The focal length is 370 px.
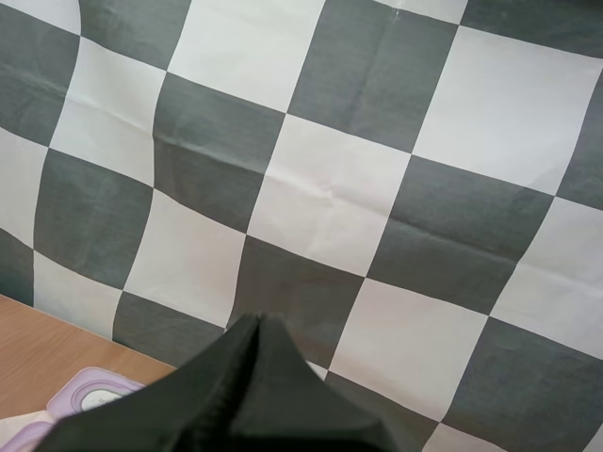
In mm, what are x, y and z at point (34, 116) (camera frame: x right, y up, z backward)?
(-371, 156, -498)

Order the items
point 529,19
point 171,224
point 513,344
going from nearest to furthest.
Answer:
point 529,19, point 513,344, point 171,224

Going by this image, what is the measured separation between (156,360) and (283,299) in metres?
0.212

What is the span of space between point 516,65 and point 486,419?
0.424 metres

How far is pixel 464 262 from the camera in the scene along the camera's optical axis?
425 millimetres

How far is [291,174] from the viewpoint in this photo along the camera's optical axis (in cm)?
44.0

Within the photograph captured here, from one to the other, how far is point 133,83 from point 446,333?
1.660ft

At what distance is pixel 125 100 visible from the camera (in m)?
0.472

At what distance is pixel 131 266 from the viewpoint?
20.45 inches

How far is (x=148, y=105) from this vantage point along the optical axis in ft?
1.525

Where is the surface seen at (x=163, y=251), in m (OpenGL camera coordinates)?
(-0.196, -0.031, -0.510)

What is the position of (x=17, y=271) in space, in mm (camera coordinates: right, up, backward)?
(-438, -64, -553)

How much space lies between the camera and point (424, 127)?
0.415m

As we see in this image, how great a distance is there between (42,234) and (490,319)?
62.1 centimetres

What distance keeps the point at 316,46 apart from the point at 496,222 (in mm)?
291

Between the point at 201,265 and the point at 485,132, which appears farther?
the point at 201,265

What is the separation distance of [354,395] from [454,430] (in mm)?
133

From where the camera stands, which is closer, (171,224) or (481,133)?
(481,133)

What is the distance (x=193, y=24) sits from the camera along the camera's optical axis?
1.456 feet

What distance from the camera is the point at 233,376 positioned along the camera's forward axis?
0.243 ft

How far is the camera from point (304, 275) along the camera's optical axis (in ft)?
1.512

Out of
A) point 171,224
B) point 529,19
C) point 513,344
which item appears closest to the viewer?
point 529,19

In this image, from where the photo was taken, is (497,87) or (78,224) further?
(78,224)
